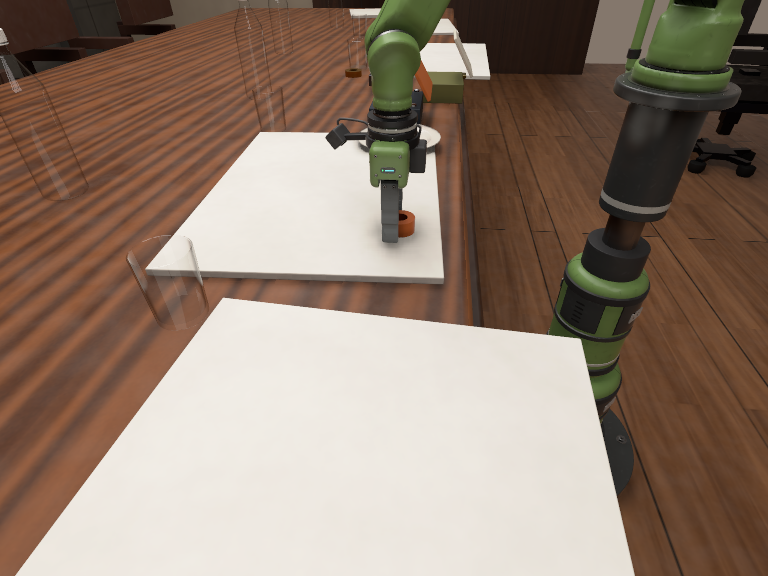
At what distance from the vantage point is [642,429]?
4.227 feet

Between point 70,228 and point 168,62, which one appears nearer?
point 70,228

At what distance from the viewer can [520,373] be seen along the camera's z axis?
449 mm

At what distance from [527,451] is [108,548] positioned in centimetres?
32.9

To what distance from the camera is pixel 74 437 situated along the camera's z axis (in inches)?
16.15

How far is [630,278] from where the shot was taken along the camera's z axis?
845 mm

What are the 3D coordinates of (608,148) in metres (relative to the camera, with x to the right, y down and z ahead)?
(1.510, -0.939, 3.022)

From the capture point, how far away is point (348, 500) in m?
0.349

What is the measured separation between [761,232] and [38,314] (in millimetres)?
2749

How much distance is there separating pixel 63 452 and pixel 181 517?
146mm

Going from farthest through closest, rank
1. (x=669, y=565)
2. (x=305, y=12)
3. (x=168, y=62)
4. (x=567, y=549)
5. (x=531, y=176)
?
(x=305, y=12), (x=531, y=176), (x=168, y=62), (x=669, y=565), (x=567, y=549)

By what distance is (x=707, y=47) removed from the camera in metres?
0.611

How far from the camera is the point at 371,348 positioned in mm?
479

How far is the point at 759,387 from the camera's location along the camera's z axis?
140.4cm

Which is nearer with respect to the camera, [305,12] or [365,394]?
[365,394]

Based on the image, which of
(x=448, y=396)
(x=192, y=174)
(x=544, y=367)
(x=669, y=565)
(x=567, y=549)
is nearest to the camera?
(x=567, y=549)

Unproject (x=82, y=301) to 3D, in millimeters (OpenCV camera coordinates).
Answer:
(-381, 17, 567)

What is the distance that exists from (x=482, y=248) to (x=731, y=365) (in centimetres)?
100.2

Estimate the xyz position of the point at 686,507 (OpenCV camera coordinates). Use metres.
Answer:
(0.748, 0.543, 1.110)

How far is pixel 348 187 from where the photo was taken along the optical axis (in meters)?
0.795

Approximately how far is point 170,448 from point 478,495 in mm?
261

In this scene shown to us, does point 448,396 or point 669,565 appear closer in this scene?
point 448,396

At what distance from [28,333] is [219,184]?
1.291 feet
